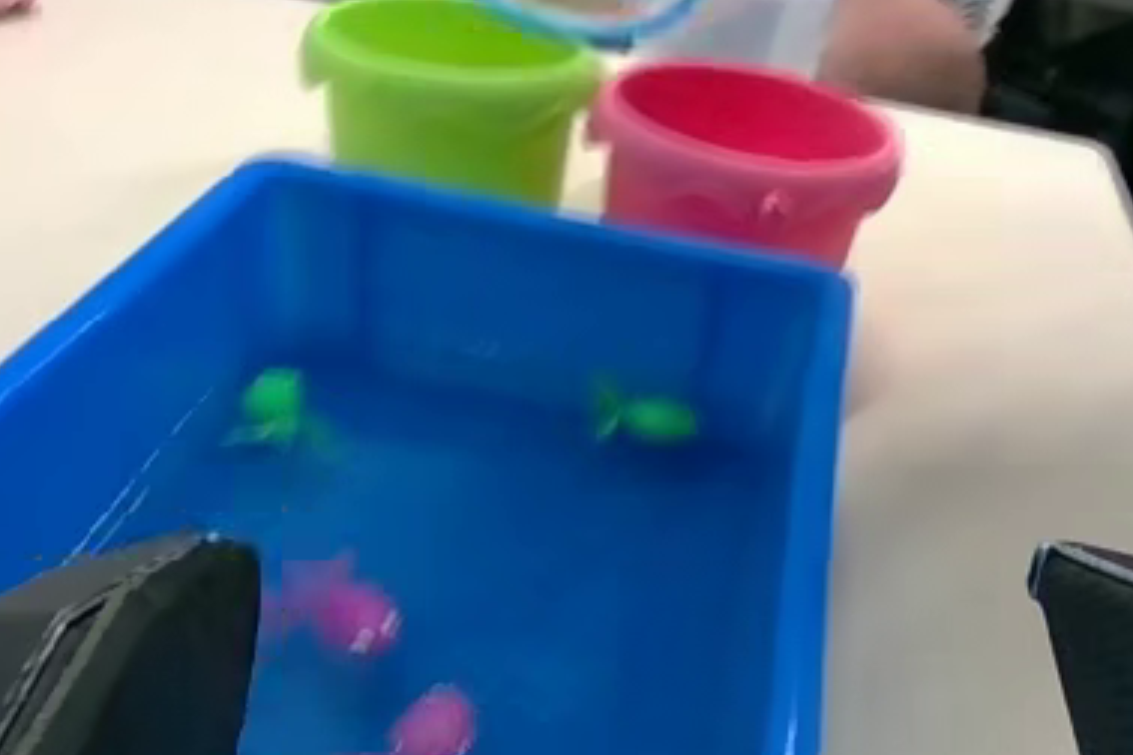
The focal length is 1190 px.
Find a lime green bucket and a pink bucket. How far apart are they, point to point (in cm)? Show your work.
Lime green bucket: pixel (502, 124), depth ~ 43.5 cm
Pink bucket: pixel (768, 169), depth ~ 39.6 cm
Gap across the image ~ 9.7 cm
Depth gap = 43.5 - 39.6 = 3.9 cm
Straight-line distance = sqrt(gap across the image**2 + depth gap**2) = sqrt(9.7**2 + 3.9**2) = 10.5 cm
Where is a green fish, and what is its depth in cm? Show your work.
Pixel: (654, 420)
Edges: (599, 410), (697, 416)
Size in the image = sqrt((697 - 599)**2 + (416 - 410)**2) = 98 px
True size ~ 3.2 cm
Distance = focal length * true size / size in the image = 1190 * 3.2 / 98 = 38.9 cm
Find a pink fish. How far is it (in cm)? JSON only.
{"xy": [433, 735], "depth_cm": 27.2}
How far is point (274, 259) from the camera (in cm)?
37.6
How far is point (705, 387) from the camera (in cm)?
37.5
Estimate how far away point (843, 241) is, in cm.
41.7
